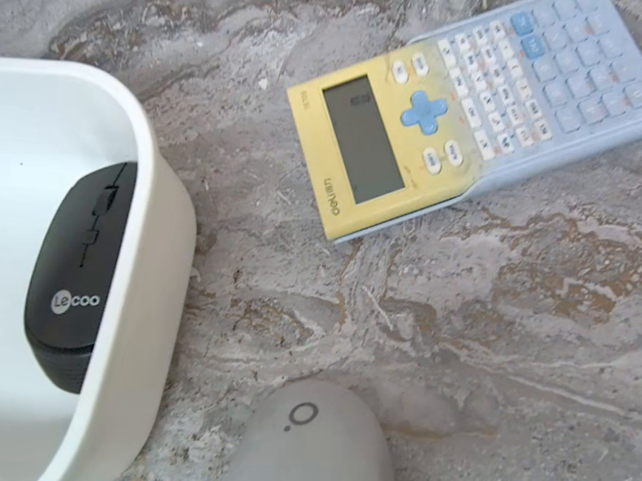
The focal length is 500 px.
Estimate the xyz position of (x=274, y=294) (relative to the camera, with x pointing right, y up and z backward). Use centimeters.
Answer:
(-2.0, -2.4, -23.6)

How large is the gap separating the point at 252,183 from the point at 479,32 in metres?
0.131

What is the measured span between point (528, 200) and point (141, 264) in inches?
6.53

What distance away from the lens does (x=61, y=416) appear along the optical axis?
238mm

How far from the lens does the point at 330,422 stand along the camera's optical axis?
0.611ft

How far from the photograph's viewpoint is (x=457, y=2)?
0.875 feet

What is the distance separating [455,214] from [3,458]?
0.228 meters

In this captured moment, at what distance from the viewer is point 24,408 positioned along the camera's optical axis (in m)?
0.244

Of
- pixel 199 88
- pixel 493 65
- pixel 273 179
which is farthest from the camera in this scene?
pixel 199 88

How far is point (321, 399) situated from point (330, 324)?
36 millimetres

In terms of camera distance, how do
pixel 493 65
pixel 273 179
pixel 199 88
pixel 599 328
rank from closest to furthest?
pixel 599 328 → pixel 493 65 → pixel 273 179 → pixel 199 88

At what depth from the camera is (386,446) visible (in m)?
0.193

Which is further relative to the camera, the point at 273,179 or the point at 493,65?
the point at 273,179

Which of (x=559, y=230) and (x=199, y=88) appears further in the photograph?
(x=199, y=88)

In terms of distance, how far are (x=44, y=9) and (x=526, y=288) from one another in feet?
1.043

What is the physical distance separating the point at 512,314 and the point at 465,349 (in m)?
0.025

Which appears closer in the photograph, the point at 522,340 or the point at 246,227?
the point at 522,340

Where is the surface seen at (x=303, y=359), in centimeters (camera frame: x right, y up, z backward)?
(-0.7, -5.0, -22.3)

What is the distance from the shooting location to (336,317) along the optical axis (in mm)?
225

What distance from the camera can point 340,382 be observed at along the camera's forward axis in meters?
0.216

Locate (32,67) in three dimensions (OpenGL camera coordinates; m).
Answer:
(-0.117, 0.066, -0.226)

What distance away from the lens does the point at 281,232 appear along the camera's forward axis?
0.805 ft

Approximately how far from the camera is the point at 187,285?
0.810 feet
